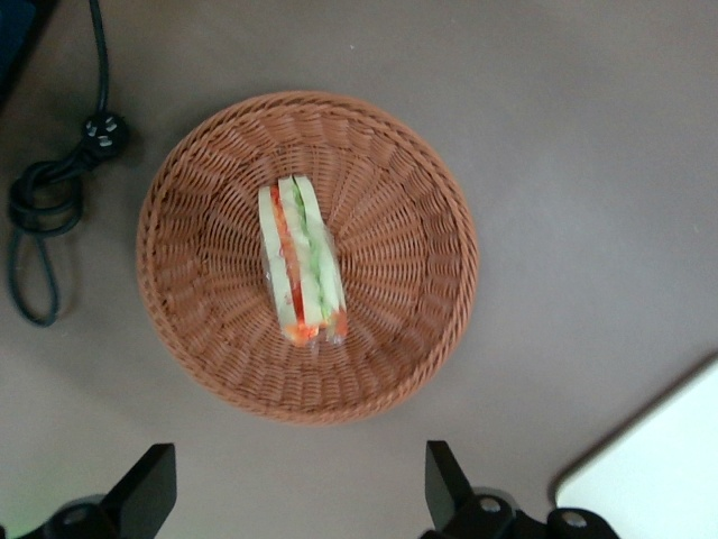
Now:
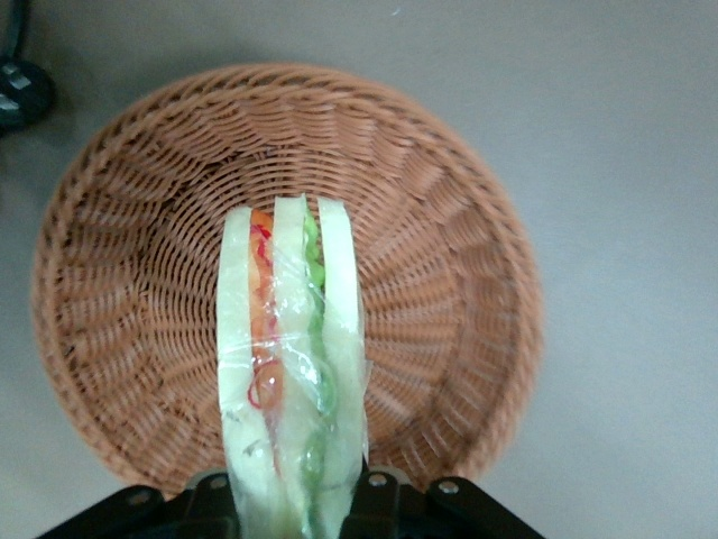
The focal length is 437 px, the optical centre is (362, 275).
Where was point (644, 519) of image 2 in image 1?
[583, 382]
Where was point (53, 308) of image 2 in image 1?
[152, 272]
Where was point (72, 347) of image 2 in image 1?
[165, 300]
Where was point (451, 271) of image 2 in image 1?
[414, 216]
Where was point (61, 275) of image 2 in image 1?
[154, 250]
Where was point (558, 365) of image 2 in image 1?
[501, 275]
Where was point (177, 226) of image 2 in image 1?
[223, 210]
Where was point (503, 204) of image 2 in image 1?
[437, 161]
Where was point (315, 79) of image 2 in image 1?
[307, 98]
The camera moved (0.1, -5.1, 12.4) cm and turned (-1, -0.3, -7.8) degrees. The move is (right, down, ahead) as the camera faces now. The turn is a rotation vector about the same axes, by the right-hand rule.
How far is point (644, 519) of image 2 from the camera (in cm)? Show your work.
In image 1: (583, 382)
Lens distortion: small
With the camera's turn undone = (583, 382) rotated by (1, 0.3, 7.8) degrees = (569, 403)
Disparity in y = 403 − 519 = -116 px
Pixels from centre = 403 − 275 = 128 px
Depth = (focal length × move down − pixels from centre × move ahead) / disparity = (437 × (-5.1) − 128 × 12.4) / (-116) = (-2228.7 − 1587.2) / (-116) = -3815.9 / (-116) = 32.9 cm
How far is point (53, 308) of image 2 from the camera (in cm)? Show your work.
In image 1: (152, 272)
Lens distortion: small
With the camera's turn undone = (152, 272) rotated by (1, 0.3, 7.8) degrees = (157, 236)
Disparity in x = 157 − 53 = 104 px
Pixels from centre = 157 − 362 = -205 px
Depth = (focal length × move right − pixels from centre × move ahead) / disparity = (437 × 0.1 − (-205) × 12.4) / 104 = (43.7 − (-2542)) / 104 = 2585.7 / 104 = 24.9 cm
